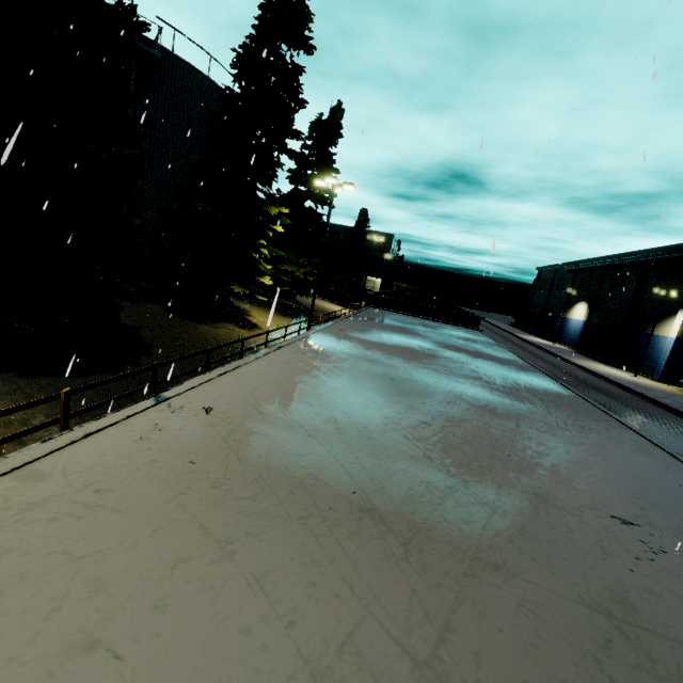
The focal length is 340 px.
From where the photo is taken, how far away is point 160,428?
1099 mm

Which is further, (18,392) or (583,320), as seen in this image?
(583,320)

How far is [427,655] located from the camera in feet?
1.89

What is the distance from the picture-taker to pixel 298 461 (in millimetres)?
1069

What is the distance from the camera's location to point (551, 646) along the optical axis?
0.64 m

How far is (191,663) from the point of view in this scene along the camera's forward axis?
1.64 ft

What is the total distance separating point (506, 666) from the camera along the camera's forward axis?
0.58m

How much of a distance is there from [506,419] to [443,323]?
546 centimetres

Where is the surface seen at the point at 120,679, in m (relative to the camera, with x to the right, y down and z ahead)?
(-0.30, 0.46, 0.47)

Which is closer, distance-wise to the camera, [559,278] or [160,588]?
[160,588]

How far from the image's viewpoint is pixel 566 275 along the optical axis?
69.8 metres

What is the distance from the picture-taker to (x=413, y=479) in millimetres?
1099

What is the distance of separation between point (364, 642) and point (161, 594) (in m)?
0.36

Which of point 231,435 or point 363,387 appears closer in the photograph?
point 231,435

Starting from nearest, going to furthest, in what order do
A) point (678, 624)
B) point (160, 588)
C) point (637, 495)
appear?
point (160, 588)
point (678, 624)
point (637, 495)

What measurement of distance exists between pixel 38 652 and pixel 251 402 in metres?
0.97

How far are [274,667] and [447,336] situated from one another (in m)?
4.89

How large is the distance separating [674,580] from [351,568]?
34.1 inches

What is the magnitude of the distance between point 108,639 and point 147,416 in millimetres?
739

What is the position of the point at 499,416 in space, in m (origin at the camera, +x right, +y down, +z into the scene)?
(0.88, 0.42, 1.90)

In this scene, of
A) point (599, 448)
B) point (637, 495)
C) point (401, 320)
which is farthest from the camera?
point (401, 320)

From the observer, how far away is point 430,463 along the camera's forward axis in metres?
1.22

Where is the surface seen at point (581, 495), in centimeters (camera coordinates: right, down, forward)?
(85, 55, 121)
